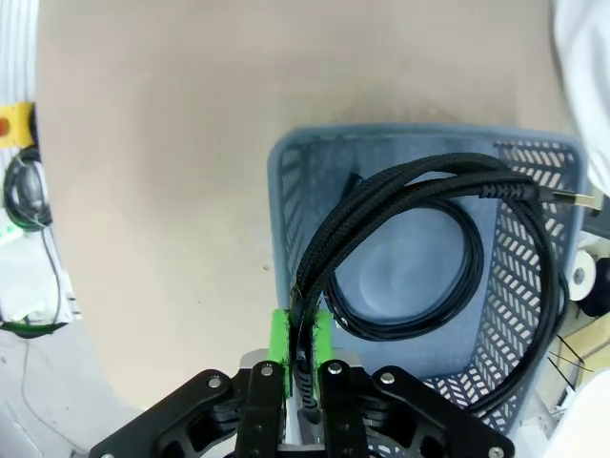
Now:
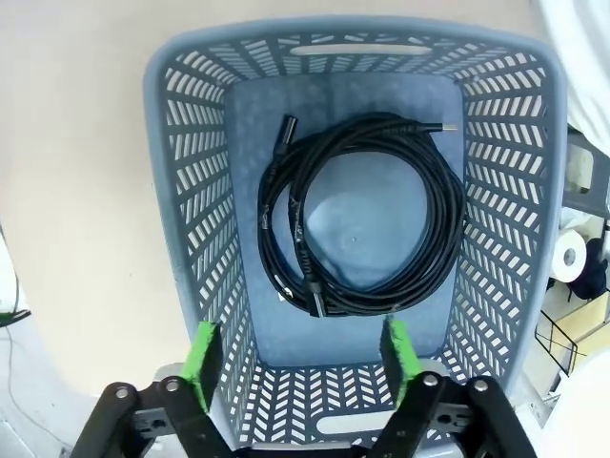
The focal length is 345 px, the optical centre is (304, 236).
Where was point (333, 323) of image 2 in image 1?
[379, 346]
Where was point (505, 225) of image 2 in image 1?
[528, 271]
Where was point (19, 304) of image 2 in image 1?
[59, 318]
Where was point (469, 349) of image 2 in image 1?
[492, 369]
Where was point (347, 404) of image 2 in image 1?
hidden
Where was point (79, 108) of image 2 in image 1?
[153, 148]
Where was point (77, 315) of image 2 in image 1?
[138, 336]
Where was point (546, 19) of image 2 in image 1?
[572, 84]
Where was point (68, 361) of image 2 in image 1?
[121, 376]
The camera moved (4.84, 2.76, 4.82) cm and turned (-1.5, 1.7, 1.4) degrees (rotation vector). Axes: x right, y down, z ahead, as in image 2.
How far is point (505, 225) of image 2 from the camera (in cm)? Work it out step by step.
In image 1: (528, 271)
Lens distortion: too large to triangulate
Estimated depth ≈ 22.2 cm
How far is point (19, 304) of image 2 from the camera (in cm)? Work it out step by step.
In image 1: (59, 318)
Lens distortion: too large to triangulate
Estimated depth ≈ 48.3 cm
